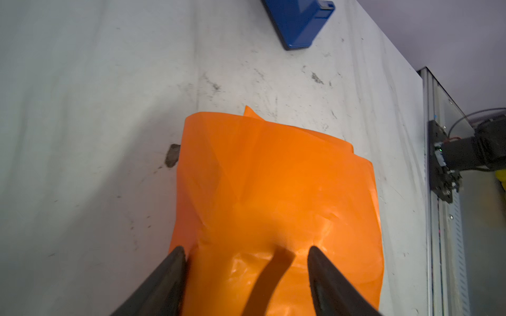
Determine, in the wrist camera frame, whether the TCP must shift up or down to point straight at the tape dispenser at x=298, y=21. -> up
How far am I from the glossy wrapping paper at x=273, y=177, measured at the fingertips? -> approximately 4.4 centimetres
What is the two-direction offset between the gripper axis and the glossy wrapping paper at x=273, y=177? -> 1.6 centimetres to the right / 2.7 centimetres up
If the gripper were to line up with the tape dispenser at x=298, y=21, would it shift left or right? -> right
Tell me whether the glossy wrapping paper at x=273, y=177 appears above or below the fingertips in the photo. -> above
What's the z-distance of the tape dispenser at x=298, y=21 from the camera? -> approximately 25.7 centimetres
